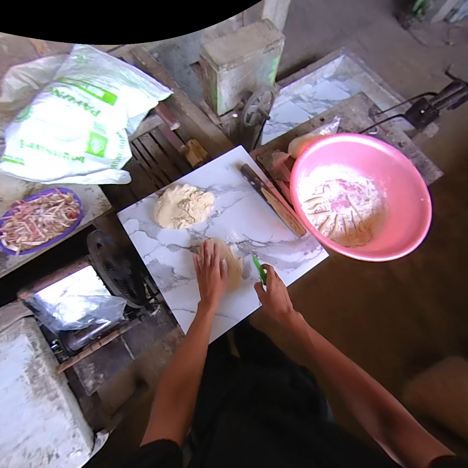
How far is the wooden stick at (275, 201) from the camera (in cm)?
70.3
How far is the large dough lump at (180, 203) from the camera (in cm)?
66.9
